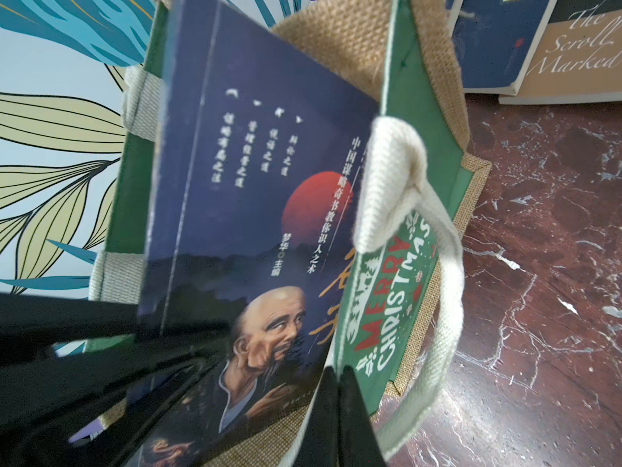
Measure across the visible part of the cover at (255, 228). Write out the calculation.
Real span ~ 20.6 cm
Edge pixels: (233, 444), (276, 37)
Apparent span = sqrt((276 - 233)**2 + (444 - 37)**2) = 409 px
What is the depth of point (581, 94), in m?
0.22
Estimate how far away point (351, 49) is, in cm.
10.1
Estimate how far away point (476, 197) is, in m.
0.27
